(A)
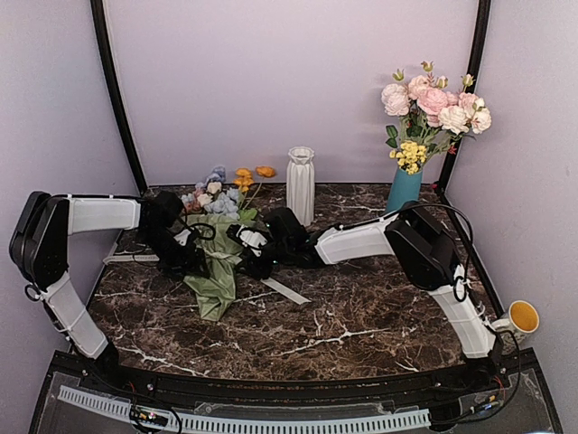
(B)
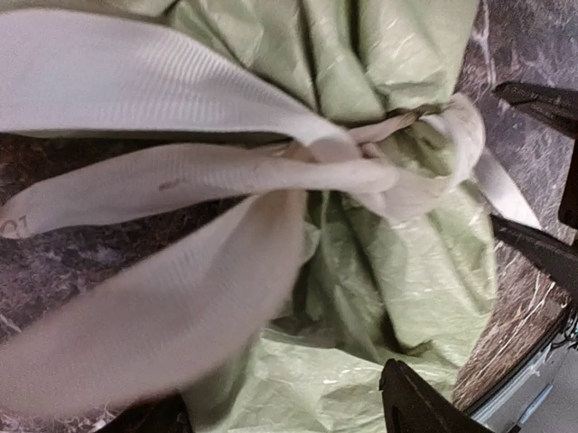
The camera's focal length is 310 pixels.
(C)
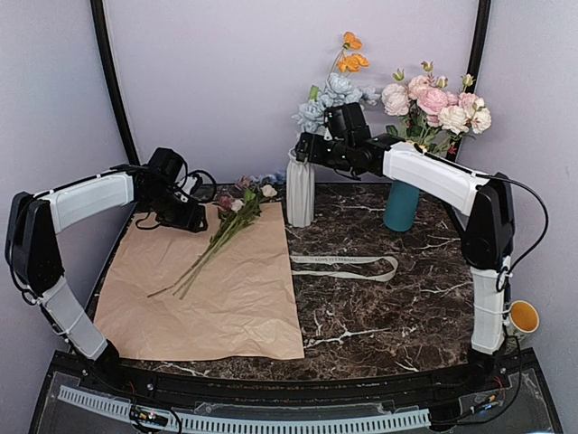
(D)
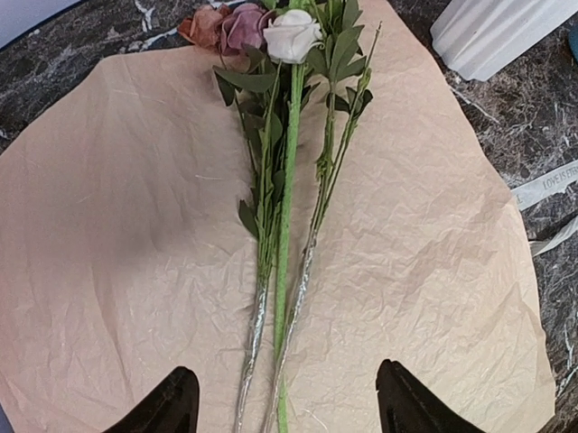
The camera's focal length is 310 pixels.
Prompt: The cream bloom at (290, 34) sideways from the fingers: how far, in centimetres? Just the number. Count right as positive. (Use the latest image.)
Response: 0.3

